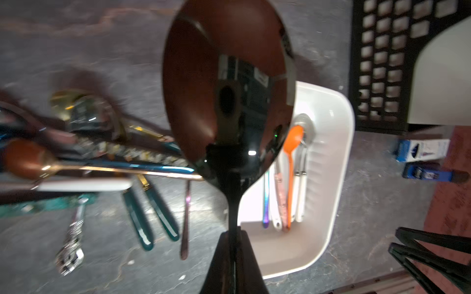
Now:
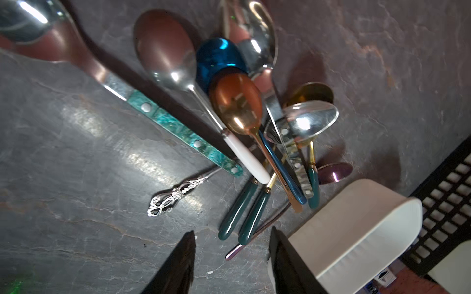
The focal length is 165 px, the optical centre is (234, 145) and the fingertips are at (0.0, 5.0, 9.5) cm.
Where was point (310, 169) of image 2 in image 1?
[164, 143]
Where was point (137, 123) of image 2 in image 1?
out of view
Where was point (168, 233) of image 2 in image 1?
[102, 274]
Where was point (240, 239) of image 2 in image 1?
[171, 238]
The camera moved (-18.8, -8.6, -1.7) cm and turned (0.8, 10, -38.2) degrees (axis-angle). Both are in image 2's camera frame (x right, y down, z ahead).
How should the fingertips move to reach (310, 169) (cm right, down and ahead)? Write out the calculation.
Match in image 1: (164, 143)
Lens distortion: small
With the camera's turn undone = (164, 143) rotated by (-0.8, -10, 38.2) degrees = (147, 89)
Parallax in x = 147 − 310 = -163 px
Pixels from centre = 147 − 234 = -87 px
Depth = (focal length × move right − pixels from centre × move ahead) ÷ parallax = (165 × (-18.8) − (-87) × (-1.7)) ÷ (-163) = (-3102 − 147.9) ÷ (-163) = -3249.9 ÷ (-163) = 19.9 cm
Right of the camera ≈ 9.2 cm
Down from the camera ≈ 2.7 cm
Offset = (right, down, depth) − fingertips = (9.2, 2.7, 19.9) − (0.0, 5.0, 9.5) = (9.2, -2.3, 10.4) cm
If I closed now, would that point be between the fingertips? no
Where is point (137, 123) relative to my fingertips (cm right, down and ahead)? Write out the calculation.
Match in image 1: out of view, so can't triangulate
Estimated depth ≈ 13.4 cm
Right of the camera = (x − centre x) × depth ÷ focal length = (137 − 234) × 13.4 ÷ 165 = -7.9 cm
Down from the camera = (y − centre y) × depth ÷ focal length = (123 − 145) × 13.4 ÷ 165 = -1.8 cm
Offset = (right, down, depth) − fingertips = (-7.9, -1.8, 13.4) − (0.0, 5.0, 9.5) = (-7.9, -6.8, 3.9) cm
If I closed now, would that point be between the fingertips? no
